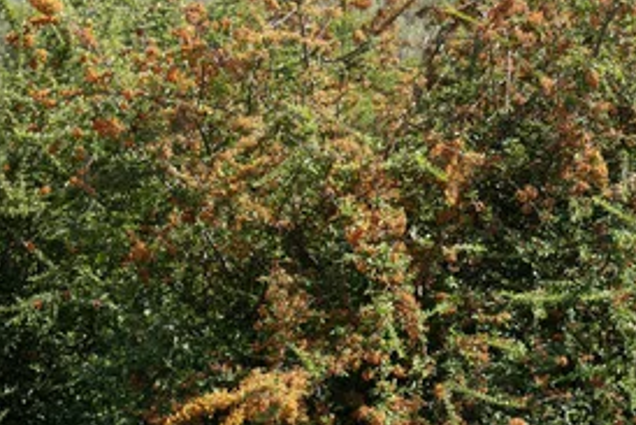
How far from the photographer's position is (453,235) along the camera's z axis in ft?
31.9

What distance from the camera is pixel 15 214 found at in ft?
39.1

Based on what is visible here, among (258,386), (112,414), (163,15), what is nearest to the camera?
(258,386)

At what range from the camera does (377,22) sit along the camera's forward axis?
10587 mm

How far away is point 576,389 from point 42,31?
5.96 m

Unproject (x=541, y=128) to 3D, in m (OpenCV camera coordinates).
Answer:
(1.52, -0.57, 9.70)

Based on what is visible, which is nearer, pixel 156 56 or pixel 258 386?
pixel 258 386

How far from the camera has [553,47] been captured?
9.78 metres

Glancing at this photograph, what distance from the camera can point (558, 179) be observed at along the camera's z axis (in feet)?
31.7

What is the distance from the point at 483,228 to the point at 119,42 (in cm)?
385

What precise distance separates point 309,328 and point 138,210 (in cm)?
225

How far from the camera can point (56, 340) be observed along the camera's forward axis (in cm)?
1198

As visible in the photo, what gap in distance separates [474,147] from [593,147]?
33.6 inches

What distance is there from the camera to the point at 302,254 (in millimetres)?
9898

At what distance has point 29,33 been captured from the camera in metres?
12.3

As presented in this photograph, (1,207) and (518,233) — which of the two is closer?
(518,233)

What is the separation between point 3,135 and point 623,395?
584 cm

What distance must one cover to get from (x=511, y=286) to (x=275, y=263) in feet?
5.25

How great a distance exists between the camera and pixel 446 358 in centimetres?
930

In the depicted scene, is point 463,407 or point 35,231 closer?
point 463,407

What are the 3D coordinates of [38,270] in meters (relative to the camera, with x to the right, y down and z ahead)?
(-2.33, 0.49, 12.16)

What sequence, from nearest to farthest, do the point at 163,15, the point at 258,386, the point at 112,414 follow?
the point at 258,386 → the point at 112,414 → the point at 163,15

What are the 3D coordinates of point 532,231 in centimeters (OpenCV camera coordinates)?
(146, 13, 969)
